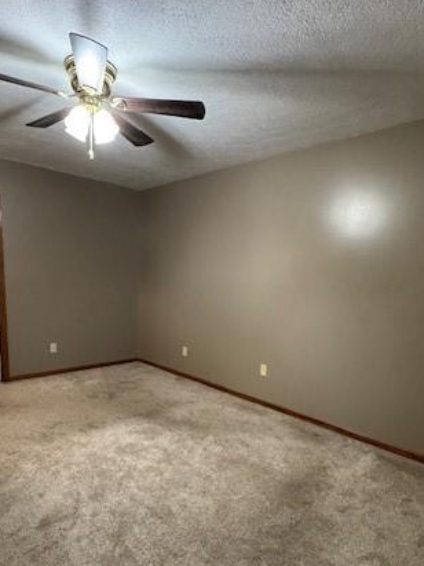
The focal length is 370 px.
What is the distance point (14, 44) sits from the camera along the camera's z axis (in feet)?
6.72

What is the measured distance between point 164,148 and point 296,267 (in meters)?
1.57

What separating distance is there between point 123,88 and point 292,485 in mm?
2722

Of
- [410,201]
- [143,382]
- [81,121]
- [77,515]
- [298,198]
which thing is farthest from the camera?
[143,382]

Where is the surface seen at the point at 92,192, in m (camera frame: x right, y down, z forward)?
(-1.46, -1.06, 4.71)

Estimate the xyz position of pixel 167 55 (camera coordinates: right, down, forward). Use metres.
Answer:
(-0.24, -1.16, 2.15)

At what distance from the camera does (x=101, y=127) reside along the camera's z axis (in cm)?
230

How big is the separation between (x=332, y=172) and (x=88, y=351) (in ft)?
11.3

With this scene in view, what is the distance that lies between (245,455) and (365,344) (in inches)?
50.7

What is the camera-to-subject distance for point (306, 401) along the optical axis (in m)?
3.30

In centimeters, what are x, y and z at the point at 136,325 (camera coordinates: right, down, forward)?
(-107, 64, 521)

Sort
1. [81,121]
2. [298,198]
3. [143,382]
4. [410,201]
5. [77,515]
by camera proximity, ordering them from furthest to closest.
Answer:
[143,382]
[298,198]
[410,201]
[81,121]
[77,515]

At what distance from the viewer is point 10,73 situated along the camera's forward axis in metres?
2.35

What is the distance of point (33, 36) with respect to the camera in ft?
6.50

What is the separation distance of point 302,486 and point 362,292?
1563 millimetres

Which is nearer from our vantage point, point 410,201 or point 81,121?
point 81,121

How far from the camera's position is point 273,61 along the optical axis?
2174mm

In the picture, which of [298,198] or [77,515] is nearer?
[77,515]

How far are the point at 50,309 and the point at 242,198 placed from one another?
2.53 metres

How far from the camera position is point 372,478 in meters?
2.33

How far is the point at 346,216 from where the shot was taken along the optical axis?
10.3 feet

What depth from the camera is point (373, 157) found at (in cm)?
303

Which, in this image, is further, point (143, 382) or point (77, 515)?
point (143, 382)
